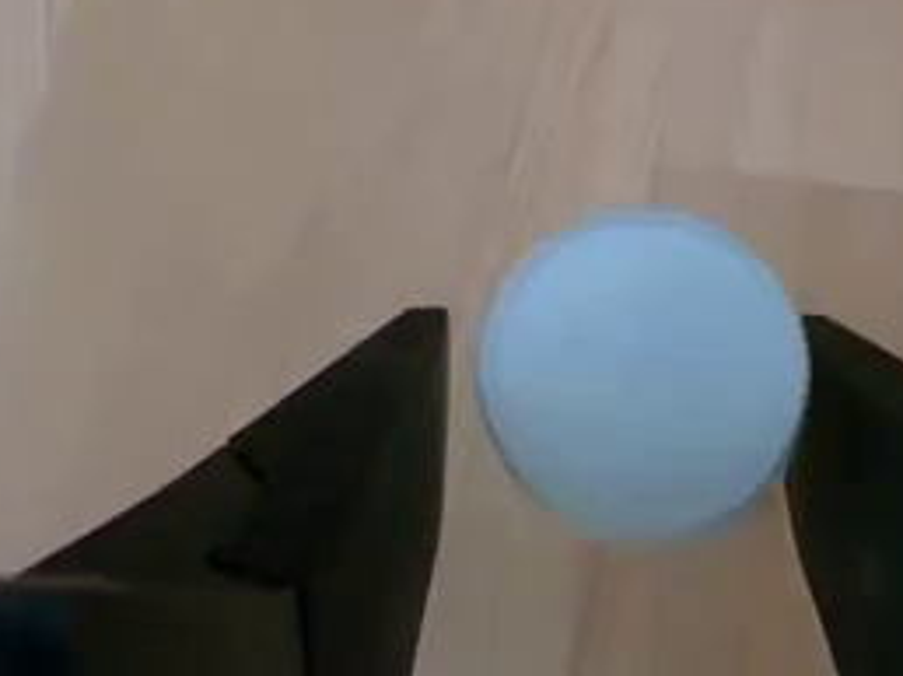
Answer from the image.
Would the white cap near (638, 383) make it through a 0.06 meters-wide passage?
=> yes
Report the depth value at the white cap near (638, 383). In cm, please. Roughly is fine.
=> 9
